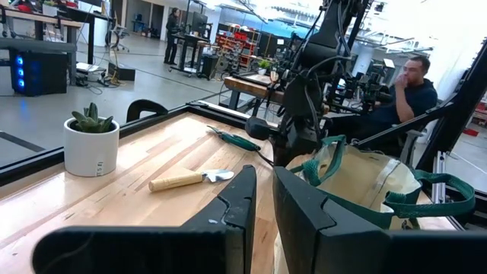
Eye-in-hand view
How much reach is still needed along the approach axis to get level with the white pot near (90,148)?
approximately 25.2 centimeters
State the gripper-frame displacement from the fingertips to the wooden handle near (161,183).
left: 14.5 centimeters, then down: 14.6 centimeters, then forward: 24.9 centimeters
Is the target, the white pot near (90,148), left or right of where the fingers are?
left
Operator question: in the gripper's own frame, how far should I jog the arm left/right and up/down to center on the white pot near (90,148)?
left: 25.0 centimeters, then down: 8.6 centimeters
